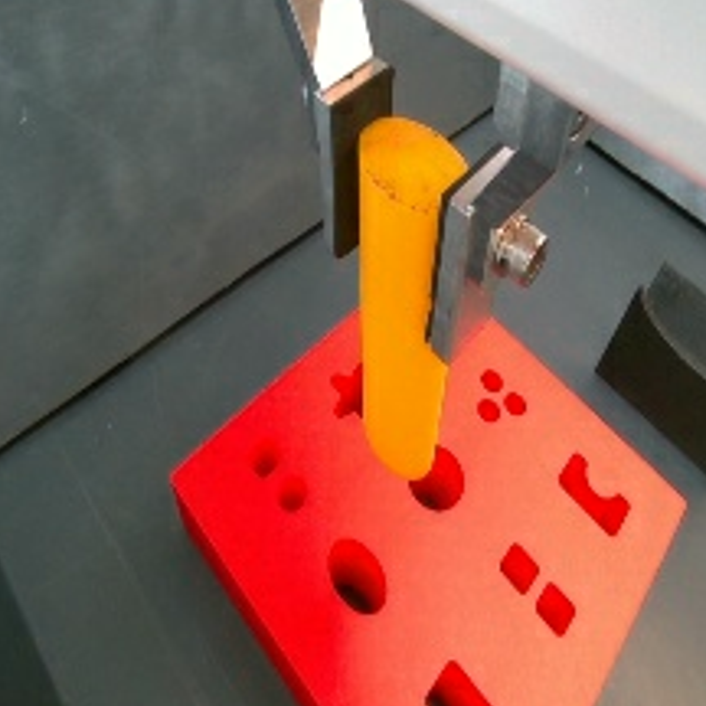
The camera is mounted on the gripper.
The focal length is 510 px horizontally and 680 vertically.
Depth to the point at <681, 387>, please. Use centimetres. Depth: 37.7 centimetres.
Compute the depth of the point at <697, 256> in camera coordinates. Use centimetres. I'd say 52.1 centimetres.
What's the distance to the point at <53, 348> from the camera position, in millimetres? Approximately 364 millimetres.
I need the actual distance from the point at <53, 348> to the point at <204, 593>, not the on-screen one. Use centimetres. I get 17.1 centimetres.
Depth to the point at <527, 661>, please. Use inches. It's about 10.2 inches away.
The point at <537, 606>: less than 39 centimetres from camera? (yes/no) Yes.
